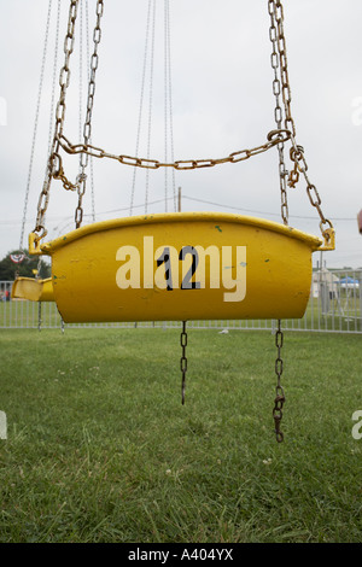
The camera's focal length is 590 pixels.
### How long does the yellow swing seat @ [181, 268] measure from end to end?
Approximately 48.0 centimeters

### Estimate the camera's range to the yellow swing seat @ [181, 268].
Approximately 99.5 centimeters

